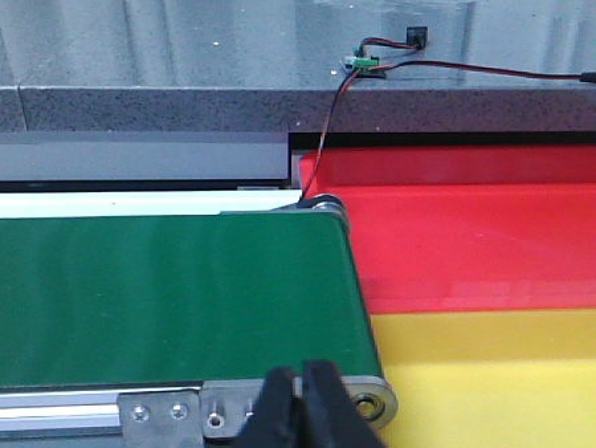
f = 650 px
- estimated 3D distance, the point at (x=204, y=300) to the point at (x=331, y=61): 35.9 cm.
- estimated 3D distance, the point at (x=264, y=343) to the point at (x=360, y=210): 27.4 cm.
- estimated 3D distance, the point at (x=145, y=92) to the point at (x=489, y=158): 30.0 cm.
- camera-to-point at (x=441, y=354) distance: 37.0 cm.
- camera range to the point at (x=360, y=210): 54.4 cm.
